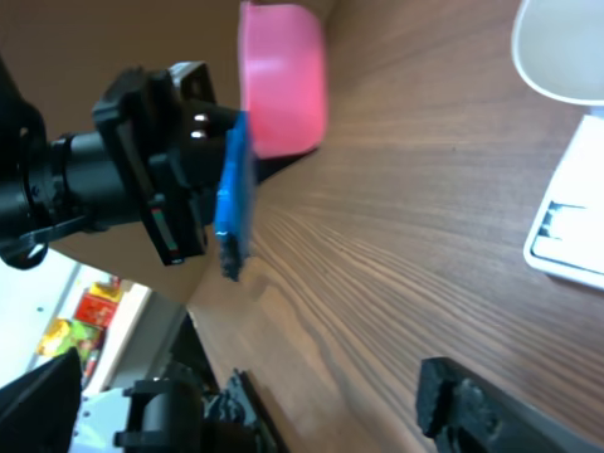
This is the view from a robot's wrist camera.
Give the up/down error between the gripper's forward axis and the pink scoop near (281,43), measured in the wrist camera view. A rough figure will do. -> Up by 70 mm.
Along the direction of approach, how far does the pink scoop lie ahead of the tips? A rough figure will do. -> Approximately 120 mm.
